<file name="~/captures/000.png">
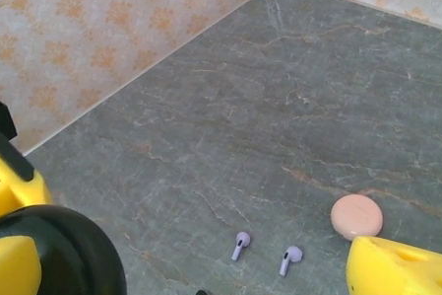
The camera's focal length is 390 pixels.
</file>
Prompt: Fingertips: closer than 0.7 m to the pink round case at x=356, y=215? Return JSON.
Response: {"answer": true}

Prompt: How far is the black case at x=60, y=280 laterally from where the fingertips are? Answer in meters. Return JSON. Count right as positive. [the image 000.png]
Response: {"right_m": -0.035}

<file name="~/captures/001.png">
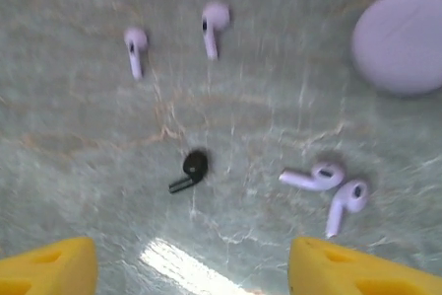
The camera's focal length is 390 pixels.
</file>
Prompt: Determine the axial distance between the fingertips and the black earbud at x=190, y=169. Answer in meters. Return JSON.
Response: {"answer_m": 0.120}

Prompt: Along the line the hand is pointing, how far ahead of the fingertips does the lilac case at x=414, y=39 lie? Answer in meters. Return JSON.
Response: {"answer_m": 0.099}

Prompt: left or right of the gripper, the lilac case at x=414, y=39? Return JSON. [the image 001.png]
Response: {"answer": "right"}

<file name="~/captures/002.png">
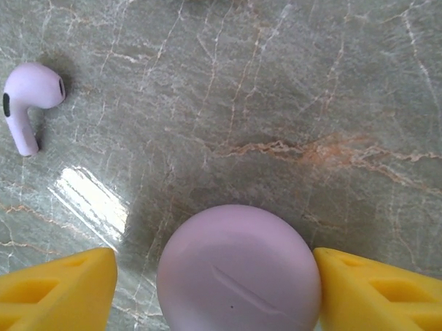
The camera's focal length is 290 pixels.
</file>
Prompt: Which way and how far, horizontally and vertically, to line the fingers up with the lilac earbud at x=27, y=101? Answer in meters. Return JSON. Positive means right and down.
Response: {"right_m": -0.060, "down_m": -0.048}

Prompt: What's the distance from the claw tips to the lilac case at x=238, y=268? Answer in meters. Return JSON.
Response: {"answer_m": 0.020}

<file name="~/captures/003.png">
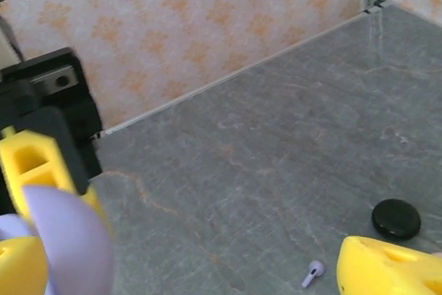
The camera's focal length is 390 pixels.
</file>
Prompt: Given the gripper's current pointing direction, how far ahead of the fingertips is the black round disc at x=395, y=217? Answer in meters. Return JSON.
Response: {"answer_m": 0.260}

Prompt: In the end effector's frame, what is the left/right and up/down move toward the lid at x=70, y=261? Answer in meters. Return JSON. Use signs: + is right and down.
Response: {"right_m": -0.034, "down_m": 0.012}

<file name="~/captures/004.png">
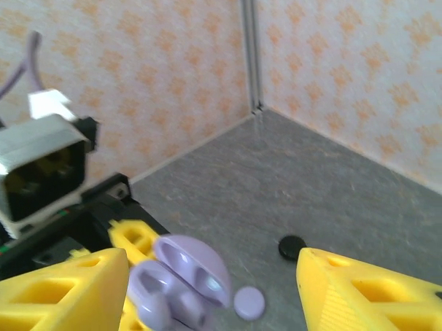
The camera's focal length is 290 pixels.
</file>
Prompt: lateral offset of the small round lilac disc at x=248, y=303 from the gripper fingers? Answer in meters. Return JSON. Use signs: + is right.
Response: {"right_m": 0.058}

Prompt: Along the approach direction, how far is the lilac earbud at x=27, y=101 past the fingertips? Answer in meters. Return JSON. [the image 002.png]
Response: {"answer_m": 0.021}

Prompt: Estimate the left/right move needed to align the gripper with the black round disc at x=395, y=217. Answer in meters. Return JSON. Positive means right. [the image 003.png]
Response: {"right_m": 0.227}

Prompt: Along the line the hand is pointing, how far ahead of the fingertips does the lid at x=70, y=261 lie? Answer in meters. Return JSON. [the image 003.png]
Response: {"answer_m": 0.009}

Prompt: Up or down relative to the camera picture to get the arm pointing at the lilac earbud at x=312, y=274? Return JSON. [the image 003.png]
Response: {"answer": "down"}

